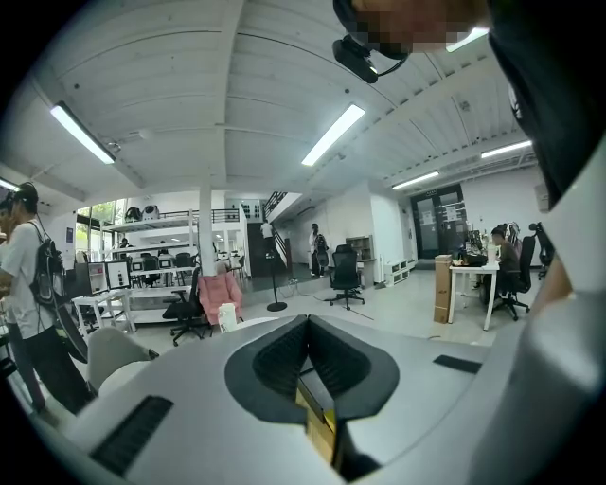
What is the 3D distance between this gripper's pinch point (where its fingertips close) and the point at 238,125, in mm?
2356

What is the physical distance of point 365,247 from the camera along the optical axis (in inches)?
142.61

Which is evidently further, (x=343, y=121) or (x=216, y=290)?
(x=216, y=290)

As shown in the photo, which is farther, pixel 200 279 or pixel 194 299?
pixel 200 279

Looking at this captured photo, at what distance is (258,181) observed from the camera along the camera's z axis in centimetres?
306.9

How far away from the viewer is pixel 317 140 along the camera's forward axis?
1603mm

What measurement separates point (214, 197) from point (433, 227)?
33.476 feet

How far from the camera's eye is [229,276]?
7.572ft

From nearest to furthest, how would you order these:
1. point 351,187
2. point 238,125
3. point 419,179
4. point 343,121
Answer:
point 343,121 → point 238,125 → point 419,179 → point 351,187

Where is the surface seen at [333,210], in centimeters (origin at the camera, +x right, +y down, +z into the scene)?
(88.1, -105.3, 449.0)

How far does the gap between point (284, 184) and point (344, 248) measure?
6.839 feet

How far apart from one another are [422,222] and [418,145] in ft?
10.559

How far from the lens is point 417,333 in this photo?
1350mm

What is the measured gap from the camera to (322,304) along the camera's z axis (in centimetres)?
275.2

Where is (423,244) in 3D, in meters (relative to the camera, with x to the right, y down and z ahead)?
(4.236, 0.048, 4.339)

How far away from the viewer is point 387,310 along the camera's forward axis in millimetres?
2122

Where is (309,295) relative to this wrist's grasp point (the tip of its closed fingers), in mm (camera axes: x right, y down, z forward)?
(61, 1204, 3263)

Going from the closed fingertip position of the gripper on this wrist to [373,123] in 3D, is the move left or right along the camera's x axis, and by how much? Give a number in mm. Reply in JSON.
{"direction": "right", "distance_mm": 986}

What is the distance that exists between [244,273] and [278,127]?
4565mm

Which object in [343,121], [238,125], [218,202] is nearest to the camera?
[343,121]

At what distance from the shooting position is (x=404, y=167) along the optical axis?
113.04 inches

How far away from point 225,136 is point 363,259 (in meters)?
3.967

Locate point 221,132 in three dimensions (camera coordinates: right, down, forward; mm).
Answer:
(-1045, -1369, 1344)

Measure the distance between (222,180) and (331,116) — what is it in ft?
8.110

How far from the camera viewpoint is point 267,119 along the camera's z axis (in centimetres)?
151.6

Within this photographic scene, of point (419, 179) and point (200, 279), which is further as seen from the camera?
point (419, 179)

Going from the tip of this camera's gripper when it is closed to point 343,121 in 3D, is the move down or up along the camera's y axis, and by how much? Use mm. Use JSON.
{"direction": "up", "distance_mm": 1367}
